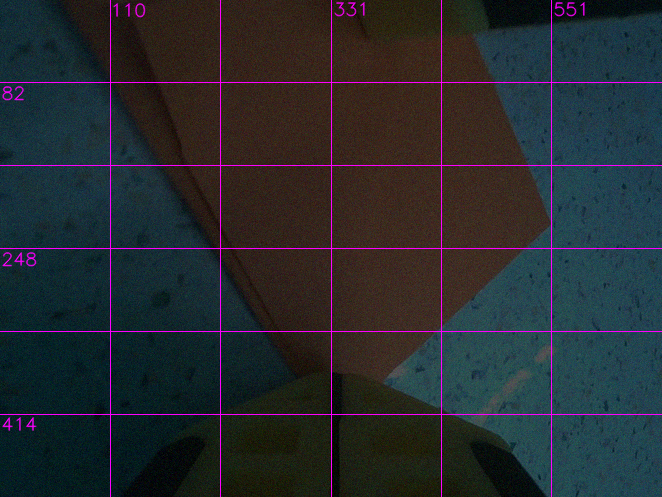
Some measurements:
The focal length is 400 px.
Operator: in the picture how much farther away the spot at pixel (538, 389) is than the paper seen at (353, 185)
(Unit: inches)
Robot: 1.2 in
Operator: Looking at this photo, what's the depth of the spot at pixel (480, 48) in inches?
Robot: 4.6 in
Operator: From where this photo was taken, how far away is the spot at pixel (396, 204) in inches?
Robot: 4.1 in
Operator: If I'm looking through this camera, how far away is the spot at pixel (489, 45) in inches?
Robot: 4.7 in
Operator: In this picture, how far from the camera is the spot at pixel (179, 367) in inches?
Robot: 3.2 in
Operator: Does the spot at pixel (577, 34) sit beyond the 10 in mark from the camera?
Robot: no
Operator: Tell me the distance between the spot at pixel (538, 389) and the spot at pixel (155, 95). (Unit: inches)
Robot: 5.3 in
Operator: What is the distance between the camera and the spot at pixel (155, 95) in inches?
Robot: 3.1 in
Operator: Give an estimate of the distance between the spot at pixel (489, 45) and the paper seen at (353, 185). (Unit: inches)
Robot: 2.5 in
